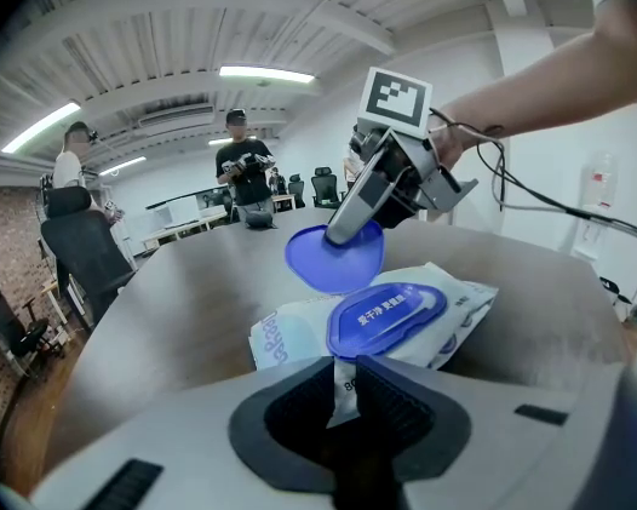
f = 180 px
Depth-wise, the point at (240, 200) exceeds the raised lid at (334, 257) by 154 centimetres.
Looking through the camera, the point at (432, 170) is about 15 centimetres away.
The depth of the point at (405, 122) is 14 centimetres.
